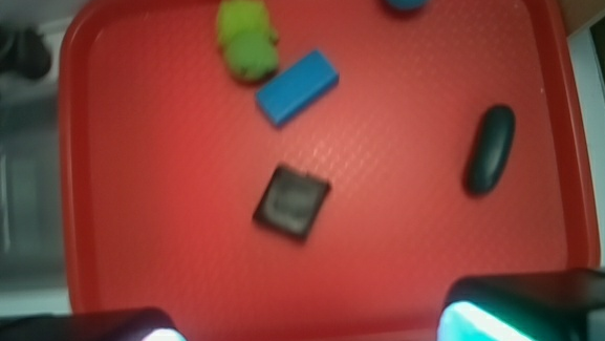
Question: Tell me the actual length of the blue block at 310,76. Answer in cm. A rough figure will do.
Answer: 6 cm.

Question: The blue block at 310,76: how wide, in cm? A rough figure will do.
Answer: 3 cm.

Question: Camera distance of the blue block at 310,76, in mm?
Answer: 255 mm.

